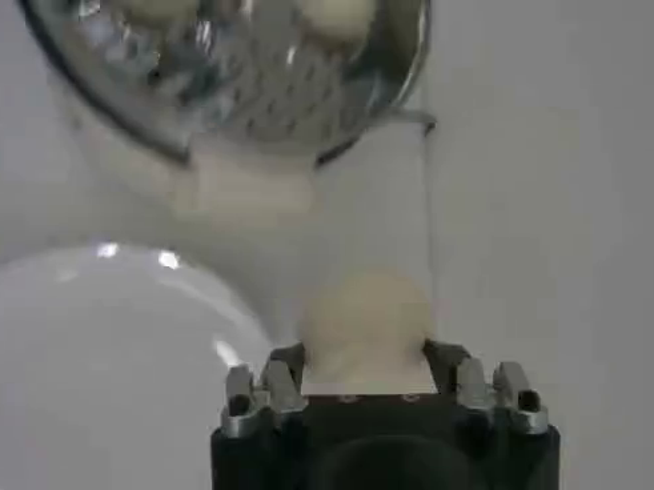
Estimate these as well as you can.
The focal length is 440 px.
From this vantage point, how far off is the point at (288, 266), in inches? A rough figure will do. 19 in
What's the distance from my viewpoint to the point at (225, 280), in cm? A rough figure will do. 46 cm
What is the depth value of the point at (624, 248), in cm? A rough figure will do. 74 cm
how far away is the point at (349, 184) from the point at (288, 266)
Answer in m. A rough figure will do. 0.14 m
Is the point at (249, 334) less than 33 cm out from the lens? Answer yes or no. no
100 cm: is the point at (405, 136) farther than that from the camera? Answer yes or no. no
